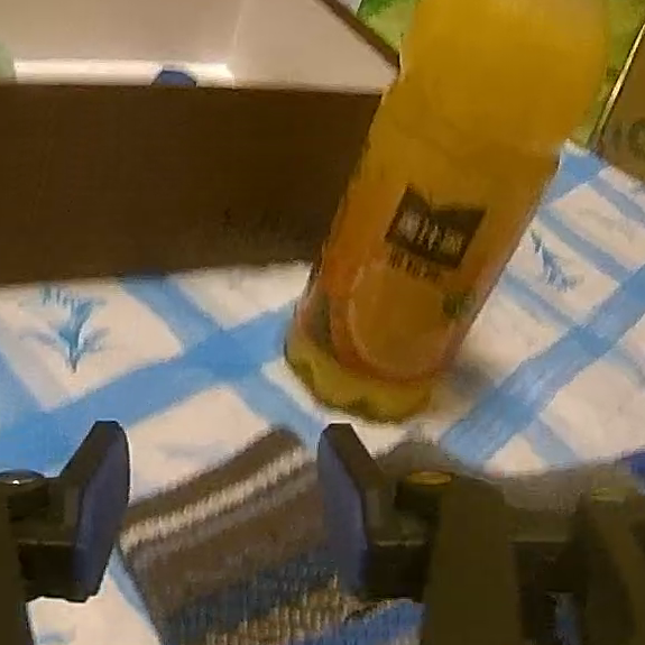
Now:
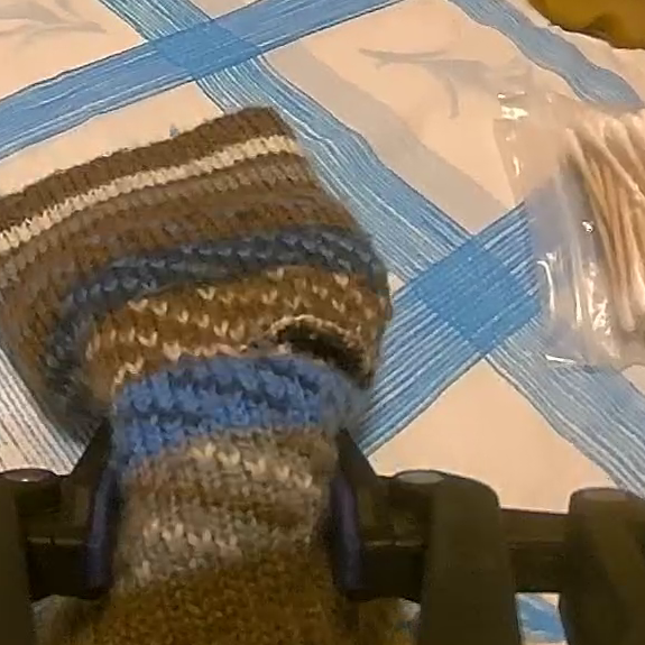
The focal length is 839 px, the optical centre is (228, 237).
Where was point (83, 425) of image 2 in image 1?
out of view
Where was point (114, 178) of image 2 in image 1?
out of view
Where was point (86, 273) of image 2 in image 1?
out of view
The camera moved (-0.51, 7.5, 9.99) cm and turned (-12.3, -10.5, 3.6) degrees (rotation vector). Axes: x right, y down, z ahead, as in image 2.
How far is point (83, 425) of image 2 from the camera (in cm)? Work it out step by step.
Match in image 1: out of view, so can't triangulate
Estimated depth: about 16.2 cm
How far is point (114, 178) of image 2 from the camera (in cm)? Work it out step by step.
Match in image 1: out of view, so can't triangulate
Estimated depth: about 17.4 cm
